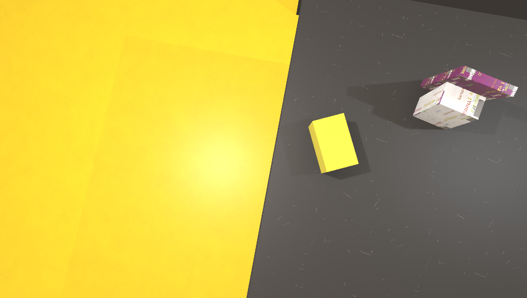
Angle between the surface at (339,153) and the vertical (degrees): 90
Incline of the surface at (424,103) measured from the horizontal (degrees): 90
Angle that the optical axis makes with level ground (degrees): 84
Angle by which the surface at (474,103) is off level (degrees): 0
